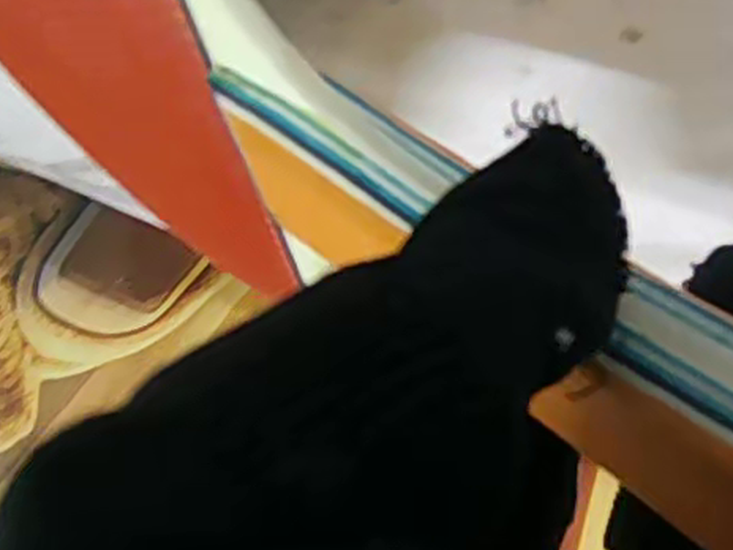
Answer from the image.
Of the point at [229, 285] and the point at [585, 207], the more remote from the camera is the point at [229, 285].
A string stretched from the point at [676, 389] to the point at [591, 98] would measure 9.4 cm.
Seen from the camera, the point at [676, 389] lies at a depth of 9.5 cm.
The distance between the camera and the point at [591, 98] comes out to 17.4 cm.
Relative to the camera, the point at [408, 78] sits at a depth of 20.6 cm.
